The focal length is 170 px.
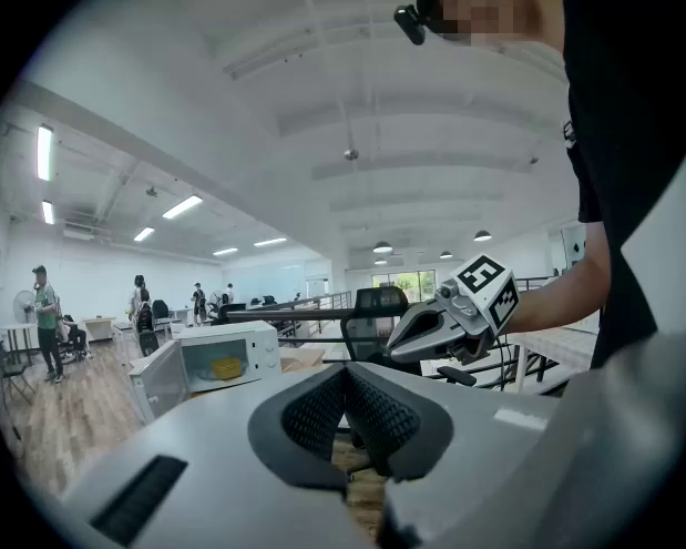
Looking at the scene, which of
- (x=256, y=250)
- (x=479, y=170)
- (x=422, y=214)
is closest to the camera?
(x=479, y=170)

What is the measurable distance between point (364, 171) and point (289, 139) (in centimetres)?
162.8

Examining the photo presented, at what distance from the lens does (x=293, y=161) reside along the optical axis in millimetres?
2661

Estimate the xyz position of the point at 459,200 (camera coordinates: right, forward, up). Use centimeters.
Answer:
(326.9, 394.7, 211.7)

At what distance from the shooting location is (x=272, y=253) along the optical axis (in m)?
6.04

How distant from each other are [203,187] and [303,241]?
2103 mm

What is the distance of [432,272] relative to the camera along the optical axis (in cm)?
621.0

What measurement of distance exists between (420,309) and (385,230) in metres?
5.87

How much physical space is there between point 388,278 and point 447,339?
6437 mm

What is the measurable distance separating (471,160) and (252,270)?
24.237 ft

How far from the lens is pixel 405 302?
101.9cm

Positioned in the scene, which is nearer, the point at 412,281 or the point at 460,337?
the point at 460,337

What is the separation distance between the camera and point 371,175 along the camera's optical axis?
332.9 cm

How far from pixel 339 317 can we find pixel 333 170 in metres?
3.07

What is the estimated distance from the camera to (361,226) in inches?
217.32

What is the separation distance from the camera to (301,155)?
2.59 metres

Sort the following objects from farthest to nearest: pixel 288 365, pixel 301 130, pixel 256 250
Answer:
pixel 256 250, pixel 301 130, pixel 288 365

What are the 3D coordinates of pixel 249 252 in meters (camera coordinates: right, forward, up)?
(-3.610, 6.030, 0.869)

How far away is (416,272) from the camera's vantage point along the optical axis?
248.18 inches

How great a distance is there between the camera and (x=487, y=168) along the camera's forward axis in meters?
2.71

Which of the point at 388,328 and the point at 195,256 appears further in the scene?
the point at 195,256

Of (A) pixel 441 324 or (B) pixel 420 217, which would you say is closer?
(A) pixel 441 324

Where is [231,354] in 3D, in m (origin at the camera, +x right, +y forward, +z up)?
(-0.567, 0.710, -0.401)
